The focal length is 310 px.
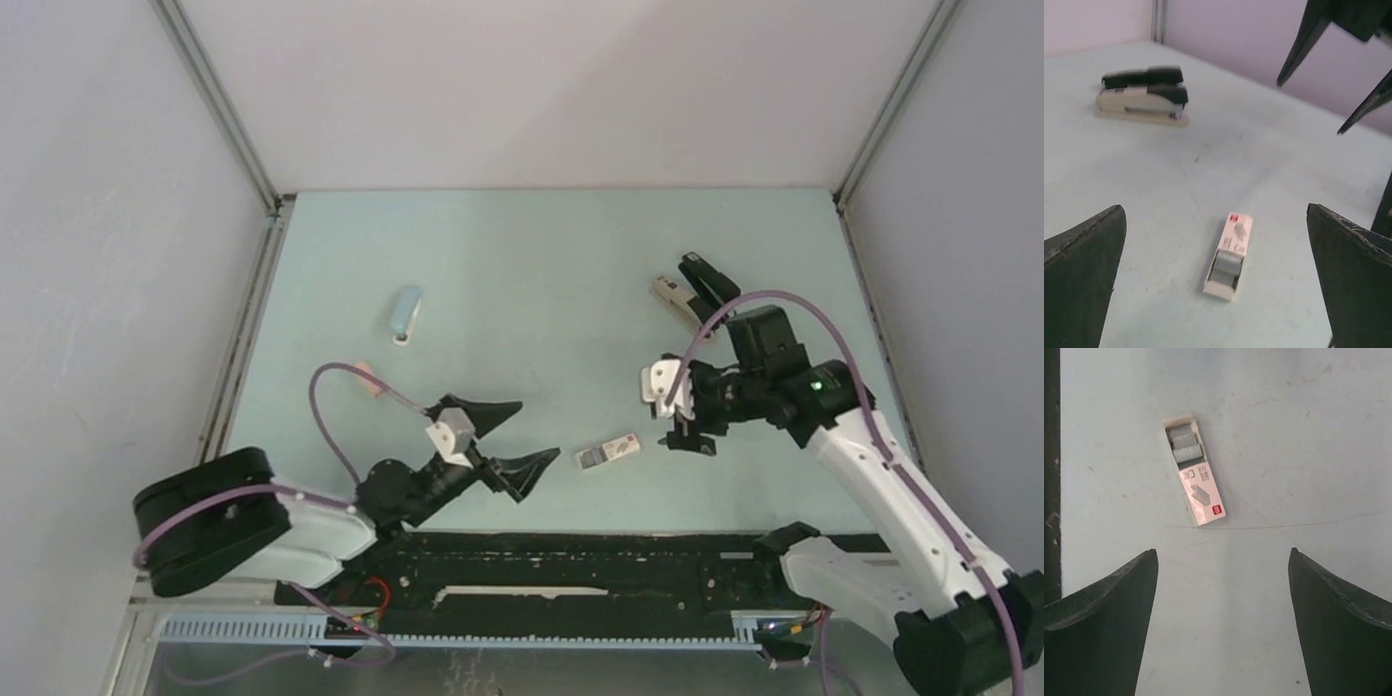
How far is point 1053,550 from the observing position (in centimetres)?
29.2

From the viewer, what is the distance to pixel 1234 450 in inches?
12.45

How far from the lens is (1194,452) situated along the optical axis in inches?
11.58

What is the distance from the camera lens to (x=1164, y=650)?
12.21 inches

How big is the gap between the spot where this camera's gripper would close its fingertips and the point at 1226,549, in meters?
0.171

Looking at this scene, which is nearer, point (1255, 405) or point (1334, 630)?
point (1334, 630)

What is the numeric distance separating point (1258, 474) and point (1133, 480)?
0.125m

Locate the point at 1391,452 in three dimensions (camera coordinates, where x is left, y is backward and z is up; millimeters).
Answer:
(-203, -359, 81)

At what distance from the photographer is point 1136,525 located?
298 mm

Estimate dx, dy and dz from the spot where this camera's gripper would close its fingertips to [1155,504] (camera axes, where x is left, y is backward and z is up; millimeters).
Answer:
(61, -152, 34)

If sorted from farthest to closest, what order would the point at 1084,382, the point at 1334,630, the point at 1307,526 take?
the point at 1307,526 → the point at 1084,382 → the point at 1334,630

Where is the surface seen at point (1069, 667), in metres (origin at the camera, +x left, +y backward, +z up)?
(0.031, -0.067, -0.031)

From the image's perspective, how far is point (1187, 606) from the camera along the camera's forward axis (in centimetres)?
31.3

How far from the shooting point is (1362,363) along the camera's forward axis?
34.5 cm

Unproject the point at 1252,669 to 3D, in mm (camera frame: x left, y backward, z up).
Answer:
(-37, -333, -158)

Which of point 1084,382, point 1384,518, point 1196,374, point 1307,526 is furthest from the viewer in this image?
point 1384,518

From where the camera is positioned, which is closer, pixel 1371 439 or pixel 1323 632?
pixel 1323 632

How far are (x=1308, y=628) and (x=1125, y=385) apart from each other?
0.268m

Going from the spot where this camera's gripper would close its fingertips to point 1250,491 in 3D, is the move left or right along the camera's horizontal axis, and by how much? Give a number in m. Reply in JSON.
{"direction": "right", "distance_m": 0.031}

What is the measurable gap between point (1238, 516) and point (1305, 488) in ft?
0.267

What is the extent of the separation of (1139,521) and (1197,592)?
3.58 inches

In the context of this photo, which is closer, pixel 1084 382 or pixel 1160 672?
pixel 1084 382

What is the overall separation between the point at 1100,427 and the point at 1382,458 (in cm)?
30.7

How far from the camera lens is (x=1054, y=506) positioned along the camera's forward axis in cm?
29.2

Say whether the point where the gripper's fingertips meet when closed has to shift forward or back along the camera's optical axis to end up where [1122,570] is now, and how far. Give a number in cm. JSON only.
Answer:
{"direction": "back", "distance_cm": 3.7}

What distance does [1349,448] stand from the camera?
34.7 centimetres

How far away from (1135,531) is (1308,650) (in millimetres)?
217
